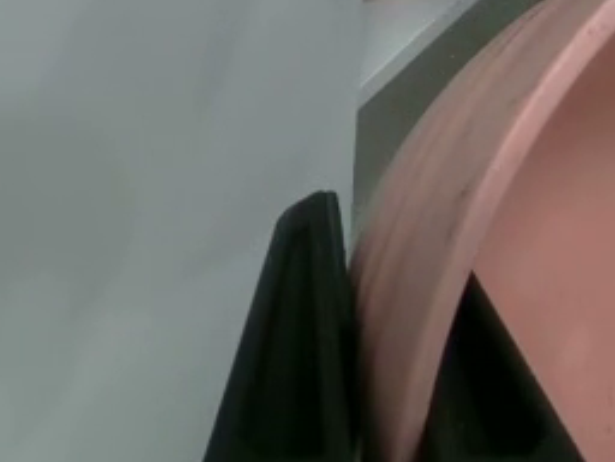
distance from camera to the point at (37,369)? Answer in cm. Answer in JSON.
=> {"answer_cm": 26.3}
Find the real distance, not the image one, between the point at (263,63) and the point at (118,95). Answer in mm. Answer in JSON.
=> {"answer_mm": 69}
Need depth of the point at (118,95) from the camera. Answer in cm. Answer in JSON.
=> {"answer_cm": 22.7}
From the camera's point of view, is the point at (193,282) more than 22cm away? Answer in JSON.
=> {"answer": true}
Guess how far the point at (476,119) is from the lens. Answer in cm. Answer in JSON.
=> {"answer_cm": 9.7}
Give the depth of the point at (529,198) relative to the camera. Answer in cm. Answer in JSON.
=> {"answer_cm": 15.2}
